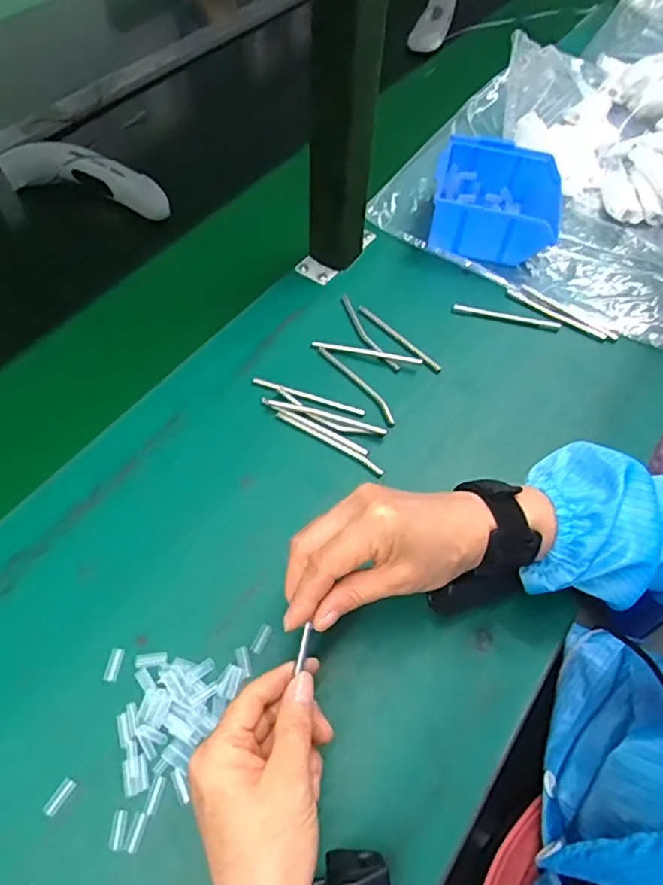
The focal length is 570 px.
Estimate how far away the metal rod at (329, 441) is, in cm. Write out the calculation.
Edge pixels: (277, 411), (383, 474)
Real size: about 10.6 cm
Size in the image = sqrt((383 - 277)^2 + (474 - 411)^2) = 123 px
Distance from the camera = focal length * real size / size in the image = 570 * 10.6 / 123 = 49.1 cm
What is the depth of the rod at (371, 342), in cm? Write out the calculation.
Edge pixels: (340, 299), (396, 372)
Real size: about 9.1 cm
Size in the image = sqrt((396 - 340)^2 + (372 - 299)^2) = 92 px
Distance from the camera = focal length * real size / size in the image = 570 * 9.1 / 92 = 56.4 cm
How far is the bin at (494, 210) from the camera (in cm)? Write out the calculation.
Edge pixels: (434, 201), (562, 201)
Real size: about 14.0 cm
Size in the image = 562 - 434 = 128 px
Distance from the camera = focal length * real size / size in the image = 570 * 14.0 / 128 = 62.3 cm
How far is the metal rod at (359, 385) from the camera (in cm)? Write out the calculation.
Edge pixels: (321, 346), (394, 424)
Real size: about 9.8 cm
Size in the image = sqrt((394 - 321)^2 + (424 - 346)^2) = 107 px
Distance from the camera = focal length * real size / size in the image = 570 * 9.8 / 107 = 52.2 cm
